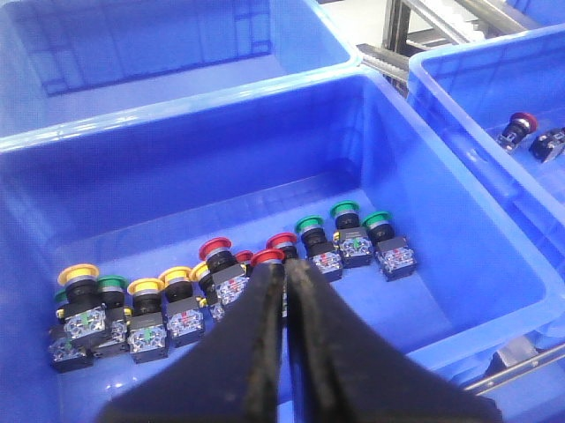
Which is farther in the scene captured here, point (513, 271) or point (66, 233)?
point (66, 233)

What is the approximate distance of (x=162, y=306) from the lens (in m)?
0.471

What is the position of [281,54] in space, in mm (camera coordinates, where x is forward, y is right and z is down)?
(759, -4, -241)

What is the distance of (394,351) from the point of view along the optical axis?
0.074m

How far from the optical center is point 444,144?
42.4 centimetres

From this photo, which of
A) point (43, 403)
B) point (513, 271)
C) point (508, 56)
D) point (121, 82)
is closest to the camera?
point (513, 271)

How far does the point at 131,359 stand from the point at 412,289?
1.023 feet

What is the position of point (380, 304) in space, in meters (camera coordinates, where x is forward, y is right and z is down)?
(0.484, 0.108, 0.126)

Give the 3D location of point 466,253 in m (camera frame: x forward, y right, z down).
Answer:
(0.410, 0.173, 0.058)

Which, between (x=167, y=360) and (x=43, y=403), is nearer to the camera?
(x=43, y=403)

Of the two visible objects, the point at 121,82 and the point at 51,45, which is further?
the point at 121,82

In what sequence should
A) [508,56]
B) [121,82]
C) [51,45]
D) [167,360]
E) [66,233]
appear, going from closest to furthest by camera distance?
[167,360]
[66,233]
[508,56]
[51,45]
[121,82]

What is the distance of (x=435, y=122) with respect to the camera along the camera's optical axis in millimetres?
485

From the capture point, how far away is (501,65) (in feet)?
1.890

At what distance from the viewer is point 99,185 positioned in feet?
1.582

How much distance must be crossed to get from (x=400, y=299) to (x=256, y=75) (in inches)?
18.31

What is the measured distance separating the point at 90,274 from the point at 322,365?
422mm

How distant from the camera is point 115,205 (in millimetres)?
512

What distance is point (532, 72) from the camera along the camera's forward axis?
0.610m

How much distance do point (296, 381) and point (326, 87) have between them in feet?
1.402

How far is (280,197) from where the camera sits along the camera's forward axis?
58.2 cm

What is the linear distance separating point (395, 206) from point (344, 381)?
1.537ft

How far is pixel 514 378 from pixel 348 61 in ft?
1.263
